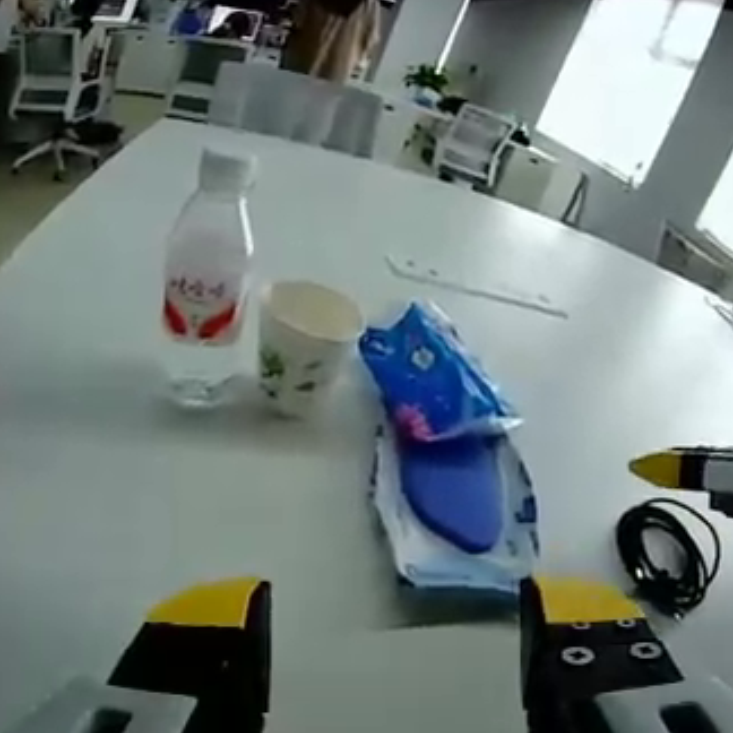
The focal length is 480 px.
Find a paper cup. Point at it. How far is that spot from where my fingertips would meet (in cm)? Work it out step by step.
Where the fingertips would meet: pixel (387, 558), depth ≈ 12.4 cm
Paper cup: pixel (295, 367), depth ≈ 30.7 cm
Forward = object depth - fingertip depth = 30.7 - 12.4 = 18.3 cm
Right of the fingertips ≈ -6.4 cm
Down from the fingertips ≈ -5.4 cm
Total distance = sqrt(forward^2 + right^2 + down^2) = sqrt(18.3^2 + (-6.4)^2 + (-5.4)^2) = 20.1 cm
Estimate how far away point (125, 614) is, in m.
0.189
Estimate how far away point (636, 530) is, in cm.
35.2
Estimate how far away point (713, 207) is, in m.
2.403
